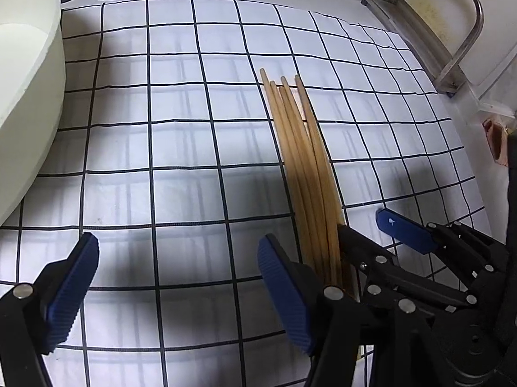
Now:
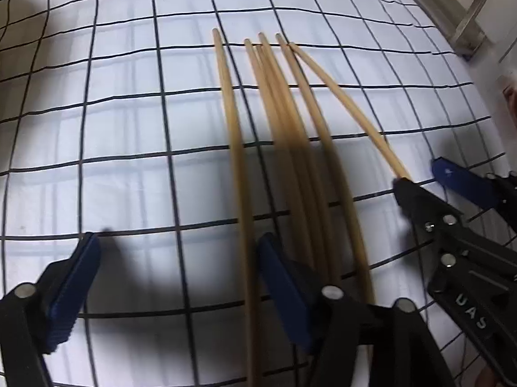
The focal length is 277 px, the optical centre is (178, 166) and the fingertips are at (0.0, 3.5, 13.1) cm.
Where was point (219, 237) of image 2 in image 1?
[256, 229]
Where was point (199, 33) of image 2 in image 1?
[236, 73]
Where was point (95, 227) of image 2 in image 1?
[165, 219]
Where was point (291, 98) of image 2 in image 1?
[304, 131]
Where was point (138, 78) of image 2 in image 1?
[192, 106]
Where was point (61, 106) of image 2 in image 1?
[128, 122]
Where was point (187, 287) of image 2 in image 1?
[234, 264]
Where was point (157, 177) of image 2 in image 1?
[211, 183]
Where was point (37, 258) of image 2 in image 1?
[113, 244]
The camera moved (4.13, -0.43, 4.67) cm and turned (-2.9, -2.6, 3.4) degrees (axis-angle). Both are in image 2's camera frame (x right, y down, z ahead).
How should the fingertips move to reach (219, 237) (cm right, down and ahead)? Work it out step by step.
In image 1: (256, 229)
Lens distortion: small
With the camera's turn undone = (256, 229) rotated by (2.9, 2.6, -3.4) degrees = (272, 210)
Shift in x = 272 - 219 = 53 px
Pixels from centre = 272 - 178 = 94 px
Depth = (focal length × move right - pixels from centre × move ahead) / shift = (277 × 4.13 - 94 × 4.67) / 53 = (1144.01 - 438.98) / 53 = 705.03 / 53 = 13.3 cm
Right of the camera = (x - centre x) × depth / focal length = (219 - 178) × 13.3 / 277 = 2.0 cm
Down from the camera = (y - centre y) × depth / focal length = (237 - 166) × 13.3 / 277 = 3.4 cm
From the fingertips = (right, down, depth) - fingertips = (2.0, 3.4, 13.3) - (0.0, 3.5, 13.1) = (2.0, -0.1, 0.2) cm
Between the fingers? maybe
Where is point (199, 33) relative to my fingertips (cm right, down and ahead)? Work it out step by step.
In image 1: (236, 73)
Lens distortion: large, but it mostly cancels out here
With the camera's turn undone = (236, 73) rotated by (2.9, 2.6, -3.4) degrees = (244, 52)
Shift in x = 244 - 199 = 45 px
Pixels from centre = 244 - 178 = 66 px
Depth = (focal length × move right - pixels from centre × move ahead) / shift = (277 × 4.13 - 66 × 4.67) / 45 = (1144.01 - 308.22) / 45 = 835.79 / 45 = 18.6 cm
Right of the camera ≈ 1.5 cm
Down from the camera ≈ -9.8 cm
From the fingertips = (right, down, depth) - fingertips = (1.5, -9.8, 18.6) - (0.0, 3.5, 13.1) = (1.5, -13.3, 5.5) cm
Between the fingers? no
